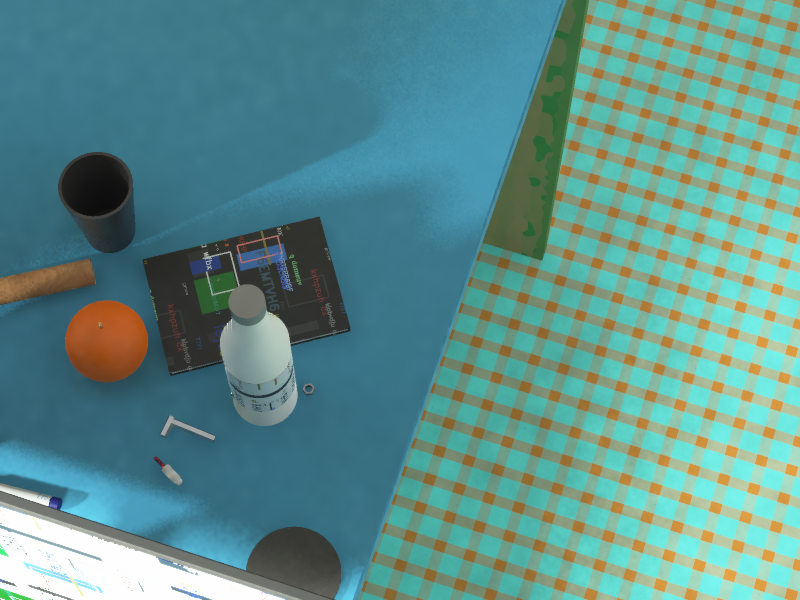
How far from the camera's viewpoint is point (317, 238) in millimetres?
1848

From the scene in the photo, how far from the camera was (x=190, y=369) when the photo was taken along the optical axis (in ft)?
5.93

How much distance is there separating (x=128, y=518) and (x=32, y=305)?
0.758 feet

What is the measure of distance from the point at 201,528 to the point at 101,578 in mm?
377

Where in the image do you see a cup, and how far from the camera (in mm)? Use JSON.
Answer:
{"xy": [98, 196], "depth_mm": 1842}

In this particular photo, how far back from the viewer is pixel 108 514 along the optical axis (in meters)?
1.75

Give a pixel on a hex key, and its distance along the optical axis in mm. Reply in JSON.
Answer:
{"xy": [185, 428], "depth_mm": 1778}

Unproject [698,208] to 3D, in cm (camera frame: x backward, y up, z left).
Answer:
(-281.5, 13.3, -43.3)

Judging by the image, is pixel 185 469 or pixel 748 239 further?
pixel 748 239

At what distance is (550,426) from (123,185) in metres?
1.03

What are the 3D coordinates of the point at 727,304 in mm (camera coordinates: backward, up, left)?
(-2758, -6, -465)

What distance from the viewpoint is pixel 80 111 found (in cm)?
190.9

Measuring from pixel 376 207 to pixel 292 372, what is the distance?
22.4cm

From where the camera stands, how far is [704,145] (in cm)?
285.3

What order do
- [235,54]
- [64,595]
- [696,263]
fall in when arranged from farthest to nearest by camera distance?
[696,263] > [235,54] > [64,595]

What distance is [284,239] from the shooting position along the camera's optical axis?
6.061 feet

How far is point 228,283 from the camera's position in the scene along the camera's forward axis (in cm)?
183.0

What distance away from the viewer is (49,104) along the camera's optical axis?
191.2cm

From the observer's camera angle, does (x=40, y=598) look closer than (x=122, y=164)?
Yes
